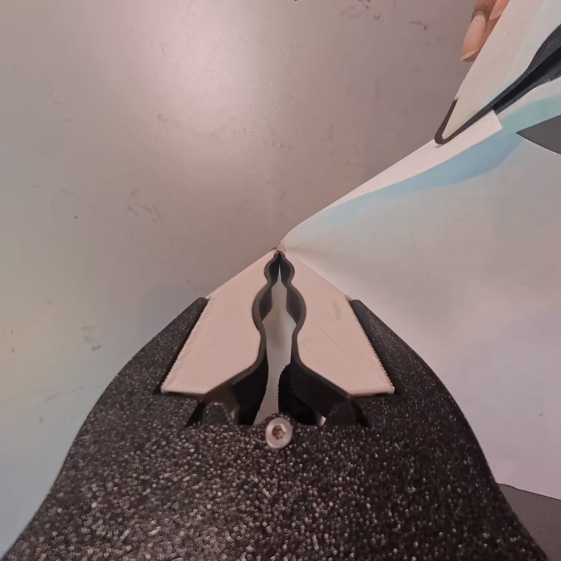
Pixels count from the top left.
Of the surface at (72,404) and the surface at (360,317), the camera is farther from the surface at (72,404).
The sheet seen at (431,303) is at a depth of 15.7cm.
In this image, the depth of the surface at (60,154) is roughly 14.9cm.
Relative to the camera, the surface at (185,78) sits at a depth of 15.1cm.
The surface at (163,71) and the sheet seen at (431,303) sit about 22.6cm from each other.
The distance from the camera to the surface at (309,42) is 15.3cm.
